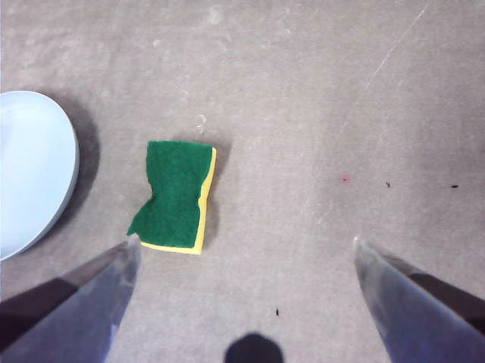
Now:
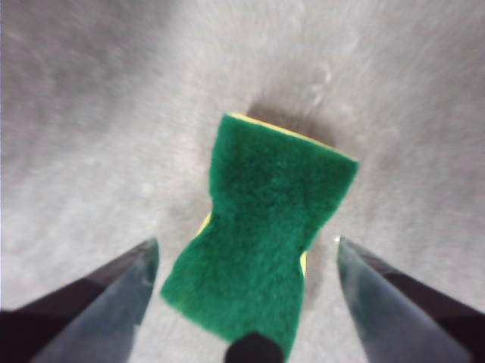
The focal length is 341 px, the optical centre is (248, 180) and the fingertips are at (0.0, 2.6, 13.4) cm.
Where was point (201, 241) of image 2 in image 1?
[145, 203]
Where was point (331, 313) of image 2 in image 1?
[227, 236]
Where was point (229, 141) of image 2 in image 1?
[152, 151]
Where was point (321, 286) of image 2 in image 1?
[220, 222]
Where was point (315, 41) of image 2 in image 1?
[195, 106]
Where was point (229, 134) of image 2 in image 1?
[151, 148]
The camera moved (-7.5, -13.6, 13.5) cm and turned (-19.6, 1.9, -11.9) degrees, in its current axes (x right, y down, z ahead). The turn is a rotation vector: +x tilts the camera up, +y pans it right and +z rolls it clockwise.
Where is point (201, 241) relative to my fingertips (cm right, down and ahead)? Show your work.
In image 1: (145, 203)
Lens distortion: small
With the camera's turn undone = (145, 203) rotated by (19.6, -1.9, 11.9) degrees = (137, 59)
Shift in y = 59 - 241 = -182 px
Pixels from centre = 59 - 180 = -121 px
Depth = (focal length * move down - pixels from centre * move ahead) / shift = (341 * (-13.6) - (-121) * 13.5) / (-182) = (-4637.6 - (-1633.5)) / (-182) = -3004.1 / (-182) = 16.5 cm
Right of the camera = (x - centre x) * depth / focal length = (201 - 248) * 16.5 / 341 = -2.3 cm
Down from the camera = (y - centre y) * depth / focal length = (241 - 180) * 16.5 / 341 = 3.0 cm
Offset = (right, down, depth) - fingertips = (-2.3, 3.0, 16.5) - (0.0, 2.6, 13.4) = (-2.3, 0.4, 3.1) cm
Between the fingers? no
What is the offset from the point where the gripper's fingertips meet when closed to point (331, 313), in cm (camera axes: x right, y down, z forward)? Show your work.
In image 1: (227, 236)
Lens distortion: small
With the camera's turn undone = (227, 236) rotated by (19.6, -1.9, 11.9) degrees = (217, 112)
Shift in y = 112 - 313 = -201 px
Pixels from centre = 112 - 180 = -68 px
Depth = (focal length * move down - pixels from centre * move ahead) / shift = (341 * (-13.6) - (-68) * 13.5) / (-201) = (-4637.6 - (-918)) / (-201) = -3719.6 / (-201) = 18.5 cm
Right of the camera = (x - centre x) * depth / focal length = (331 - 248) * 18.5 / 341 = 4.5 cm
Down from the camera = (y - centre y) * depth / focal length = (313 - 180) * 18.5 / 341 = 7.2 cm
Offset = (right, down, depth) - fingertips = (4.5, 7.2, 18.5) - (0.0, 2.6, 13.4) = (4.5, 4.6, 5.1) cm
Between the fingers? no
